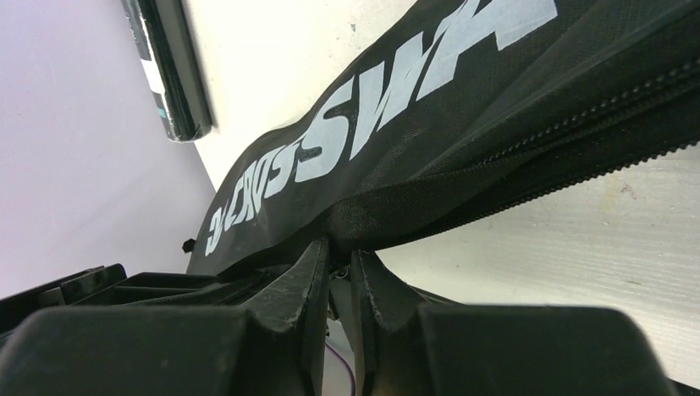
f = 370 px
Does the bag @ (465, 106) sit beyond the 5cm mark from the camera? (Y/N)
Y.
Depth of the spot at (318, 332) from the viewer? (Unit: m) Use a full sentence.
Relative to the camera, the spot at (318, 332) sits at a depth of 0.096m.
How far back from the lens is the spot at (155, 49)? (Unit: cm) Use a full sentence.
The z-distance from the camera to the spot at (155, 49) is 45.2cm.
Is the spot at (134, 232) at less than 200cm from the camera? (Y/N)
Y.
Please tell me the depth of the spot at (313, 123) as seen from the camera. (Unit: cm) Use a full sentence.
Along the camera's viewing axis, the spot at (313, 123) is 21.4cm out.
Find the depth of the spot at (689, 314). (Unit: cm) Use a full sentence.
The range from the camera to the spot at (689, 314) is 16.8cm.
